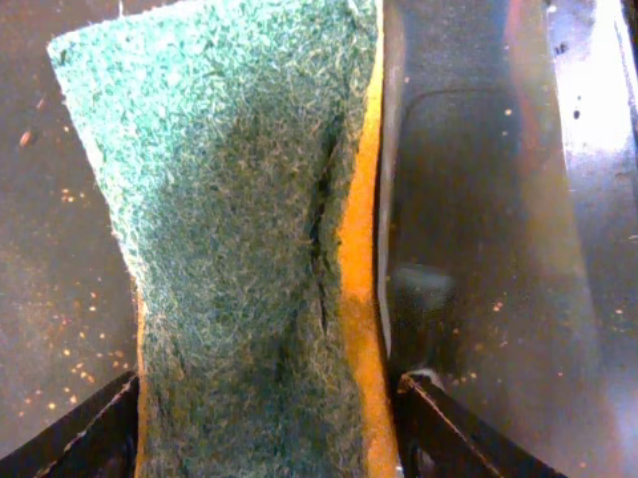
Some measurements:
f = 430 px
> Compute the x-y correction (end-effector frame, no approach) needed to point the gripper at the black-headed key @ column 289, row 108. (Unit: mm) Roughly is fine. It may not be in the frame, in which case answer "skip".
skip
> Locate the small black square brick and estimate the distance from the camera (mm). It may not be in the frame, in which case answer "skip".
skip
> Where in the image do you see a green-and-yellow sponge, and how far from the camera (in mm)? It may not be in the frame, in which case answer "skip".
column 233, row 199, 87 millimetres
